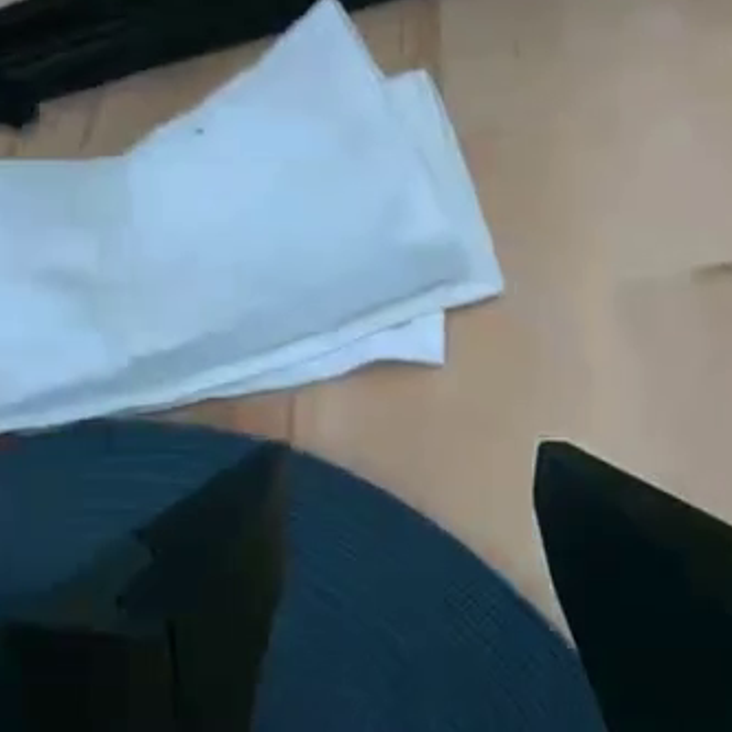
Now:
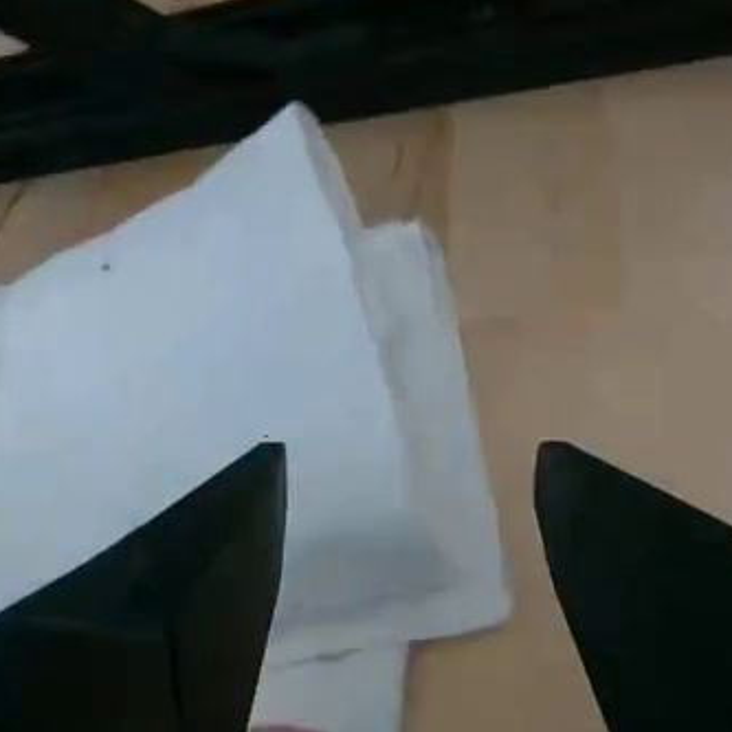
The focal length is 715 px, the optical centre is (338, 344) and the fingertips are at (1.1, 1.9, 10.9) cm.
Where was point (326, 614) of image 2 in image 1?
[391, 301]
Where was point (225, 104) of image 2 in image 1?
[268, 4]
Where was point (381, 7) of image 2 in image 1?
out of view
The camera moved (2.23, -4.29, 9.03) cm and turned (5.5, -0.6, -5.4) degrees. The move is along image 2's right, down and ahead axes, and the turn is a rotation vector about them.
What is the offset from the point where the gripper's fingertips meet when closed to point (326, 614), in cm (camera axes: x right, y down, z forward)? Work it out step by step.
In image 1: (391, 301)
Lens distortion: small
With the camera's turn undone = (391, 301) rotated by (-5.5, 0.6, 5.4) degrees = (399, 375)
Shift in y = 375 - 614 = -239 px
Pixels from centre = 375 - 344 = 31 px
Depth = (focal length · move down - pixels from centre · move ahead) / shift = (715 · (-4.29) - 31 · 9.03) / (-239) = (-3067.35 - 279.93) / (-239) = -3347.28 / (-239) = 14.0 cm
Right of the camera = (x - centre x) · depth / focal length = (326 - 338) · 14.0 / 715 = -0.2 cm
Down from the camera = (y - centre y) · depth / focal length = (614 - 344) · 14.0 / 715 = 5.3 cm
Offset = (right, down, depth) - fingertips = (-0.2, 5.3, 14.0) - (1.1, 1.9, 10.9) = (-1.3, 3.4, 3.1) cm
If I closed now, would that point be between the fingertips? no
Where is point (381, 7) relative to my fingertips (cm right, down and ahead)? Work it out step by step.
In image 1: out of view, so can't triangulate
Depth by eye ≈ 26.9 cm
Right of the camera = (x - centre x) · depth / focal length = (381 - 338) · 26.9 / 715 = 1.6 cm
Down from the camera = (y - centre y) · depth / focal length = (7 - 344) · 26.9 / 715 = -12.7 cm
Offset = (right, down, depth) - fingertips = (1.6, -12.7, 26.9) - (1.1, 1.9, 10.9) = (0.5, -14.6, 16.0) cm
If I closed now, would that point be between the fingertips? no
